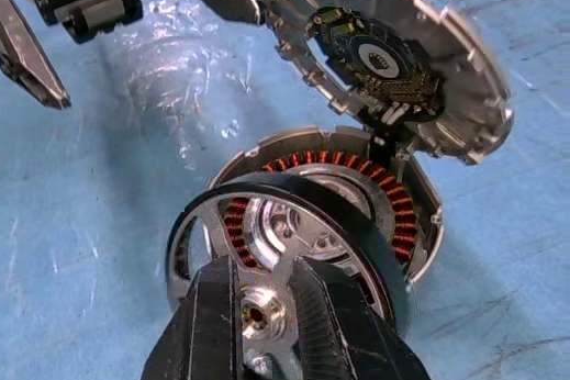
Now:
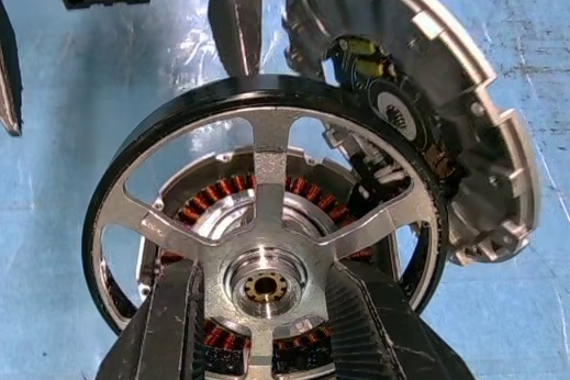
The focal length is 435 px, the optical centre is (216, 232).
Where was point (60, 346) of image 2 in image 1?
hidden
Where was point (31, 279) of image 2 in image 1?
[114, 307]
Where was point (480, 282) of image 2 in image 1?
[501, 182]
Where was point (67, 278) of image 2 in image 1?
[145, 296]
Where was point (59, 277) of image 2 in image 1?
[138, 298]
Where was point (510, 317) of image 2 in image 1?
[540, 201]
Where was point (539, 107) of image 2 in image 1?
[491, 35]
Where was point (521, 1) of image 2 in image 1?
out of view
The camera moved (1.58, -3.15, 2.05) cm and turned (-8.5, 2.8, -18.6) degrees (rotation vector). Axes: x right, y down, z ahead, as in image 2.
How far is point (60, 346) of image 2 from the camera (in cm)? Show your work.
In image 1: hidden, so can't triangulate
Depth ~ 16.3 cm
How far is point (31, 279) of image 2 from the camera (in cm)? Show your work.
In image 1: (114, 307)
Lens distortion: small
With the camera's turn undone = (114, 307) rotated by (8.5, -2.8, 18.6) degrees = (84, 204)
Parallax in y = 204 - 279 = -75 px
Pixels from centre = 204 - 232 = -28 px
Depth = (focal length * move down - pixels from centre * move ahead) / parallax = (435 * (-3.15) - (-28) * 2.05) / (-75) = (-1370.25 - (-57.4)) / (-75) = -1312.85 / (-75) = 17.5 cm
